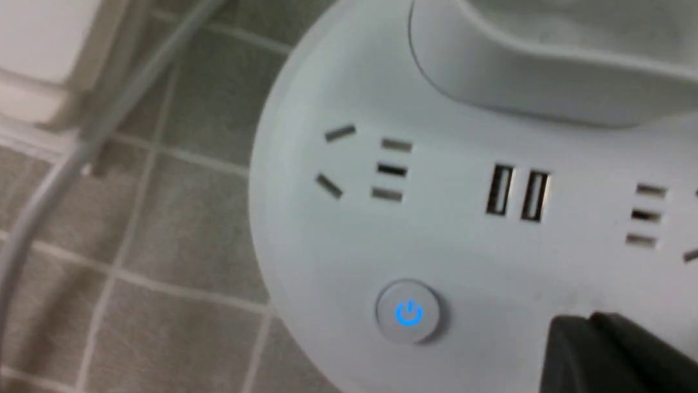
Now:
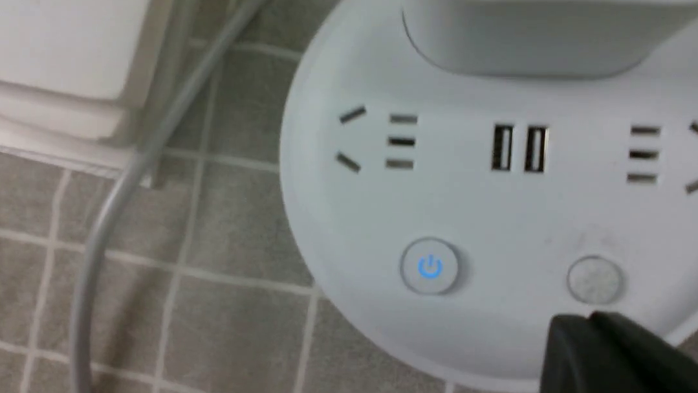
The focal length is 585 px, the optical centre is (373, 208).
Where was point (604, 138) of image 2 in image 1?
[608, 194]
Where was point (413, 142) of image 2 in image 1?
[404, 172]
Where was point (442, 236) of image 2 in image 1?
[424, 279]
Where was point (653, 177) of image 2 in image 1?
[653, 240]
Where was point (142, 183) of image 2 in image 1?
[82, 171]
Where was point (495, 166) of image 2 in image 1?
[490, 210]
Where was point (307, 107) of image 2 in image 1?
[288, 116]
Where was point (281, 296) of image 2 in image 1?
[231, 314]
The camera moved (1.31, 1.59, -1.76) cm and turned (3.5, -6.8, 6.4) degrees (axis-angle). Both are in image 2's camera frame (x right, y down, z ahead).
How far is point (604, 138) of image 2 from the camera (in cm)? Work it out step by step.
Match in image 1: (608, 194)
Lens distortion: small
With the camera's turn undone = (608, 194) rotated by (-3.5, 6.8, -6.4) degrees = (691, 198)
Shift in x = 691 - 604 = 87 px
Pixels from centre = 691 - 373 = 318 px
Depth = (focal length * move right - pixels from centre * move ahead) / shift = (585 * 1.31 - 318 * (-1.76)) / 87 = (766.35 - (-559.68)) / 87 = 1326.03 / 87 = 15.2 cm
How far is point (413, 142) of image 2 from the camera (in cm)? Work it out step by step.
Match in image 1: (404, 172)
Lens distortion: small
With the camera's turn undone = (404, 172) rotated by (-3.5, 6.8, -6.4) degrees = (472, 200)
Shift in x = 472 - 413 = 59 px
Pixels from centre = 472 - 373 = 99 px
Depth = (focal length * move right - pixels from centre * move ahead) / shift = (585 * 1.31 - 99 * (-1.76)) / 59 = (766.35 - (-174.24)) / 59 = 940.59 / 59 = 15.9 cm
